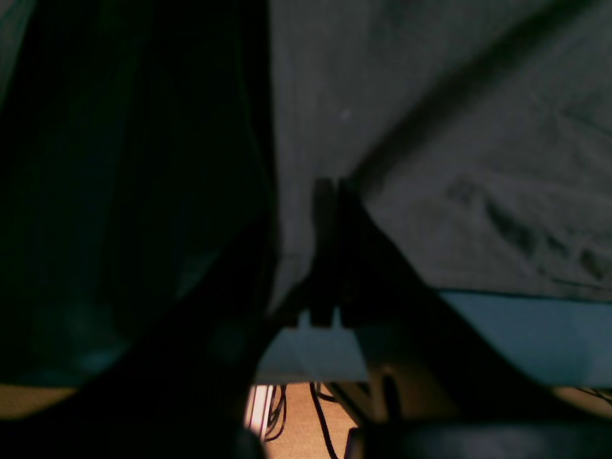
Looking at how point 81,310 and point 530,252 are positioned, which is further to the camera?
point 530,252

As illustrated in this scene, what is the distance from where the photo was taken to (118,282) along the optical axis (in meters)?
0.117

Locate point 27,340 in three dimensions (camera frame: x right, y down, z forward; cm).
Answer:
(-8.9, 3.5, 11.2)

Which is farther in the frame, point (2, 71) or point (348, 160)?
point (348, 160)

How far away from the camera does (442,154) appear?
6.24 inches

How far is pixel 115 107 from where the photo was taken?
0.384 ft

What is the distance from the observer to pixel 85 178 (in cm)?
11.7

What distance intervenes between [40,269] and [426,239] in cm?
14.7

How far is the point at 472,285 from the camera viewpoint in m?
0.159

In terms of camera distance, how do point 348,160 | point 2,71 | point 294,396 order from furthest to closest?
point 294,396 → point 348,160 → point 2,71

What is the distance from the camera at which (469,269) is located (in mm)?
159

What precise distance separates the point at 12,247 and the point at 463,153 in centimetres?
18.0

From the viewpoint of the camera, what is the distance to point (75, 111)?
4.60 inches

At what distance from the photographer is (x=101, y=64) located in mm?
116

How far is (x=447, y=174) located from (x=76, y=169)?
147 millimetres

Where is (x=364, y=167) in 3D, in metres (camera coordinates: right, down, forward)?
(0.026, -0.027, 0.149)

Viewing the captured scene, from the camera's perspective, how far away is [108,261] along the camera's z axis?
4.63 inches

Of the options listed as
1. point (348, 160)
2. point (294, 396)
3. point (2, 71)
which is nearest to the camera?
point (2, 71)

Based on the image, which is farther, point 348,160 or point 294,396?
point 294,396

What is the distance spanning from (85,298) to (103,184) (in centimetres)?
3.8

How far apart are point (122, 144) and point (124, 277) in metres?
0.045

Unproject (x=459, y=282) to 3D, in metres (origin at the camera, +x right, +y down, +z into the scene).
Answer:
(0.072, 0.024, 0.158)

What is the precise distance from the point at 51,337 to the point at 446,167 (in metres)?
0.166
